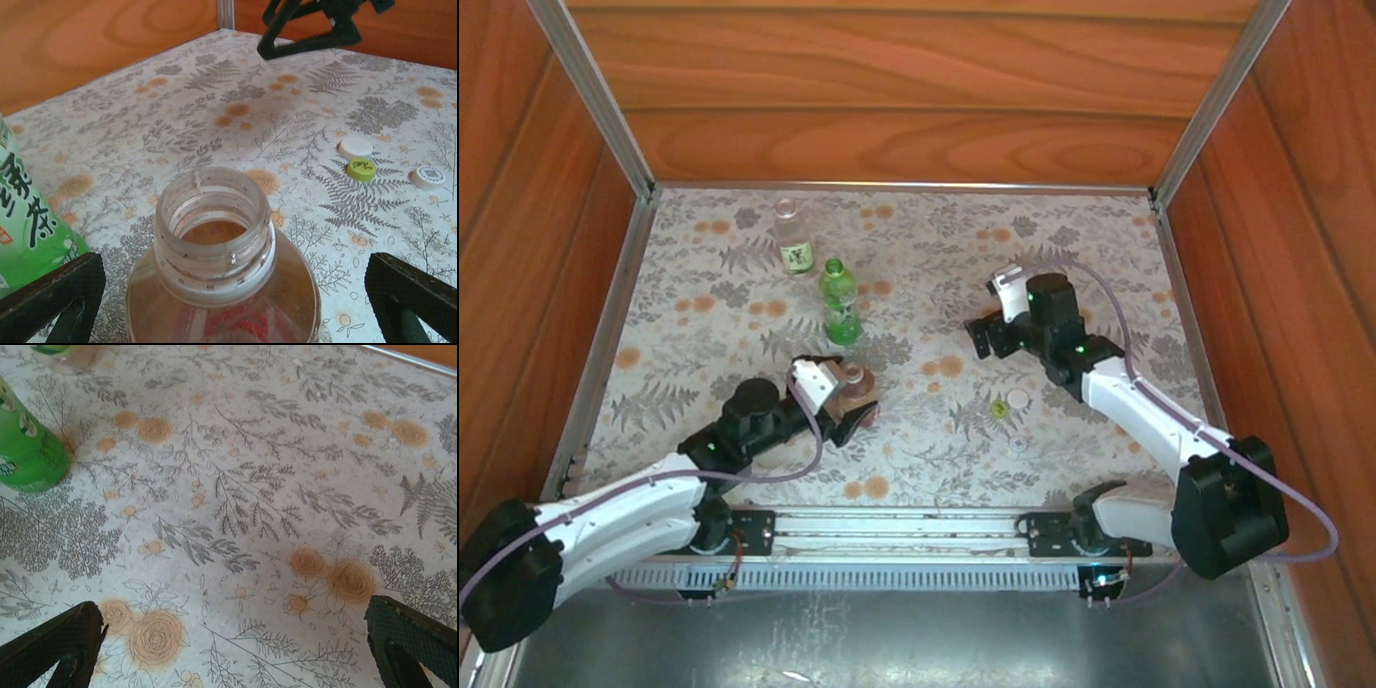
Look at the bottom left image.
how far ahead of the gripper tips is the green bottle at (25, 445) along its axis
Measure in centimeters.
~16.9 cm
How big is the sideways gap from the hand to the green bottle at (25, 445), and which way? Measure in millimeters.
179 mm to the left
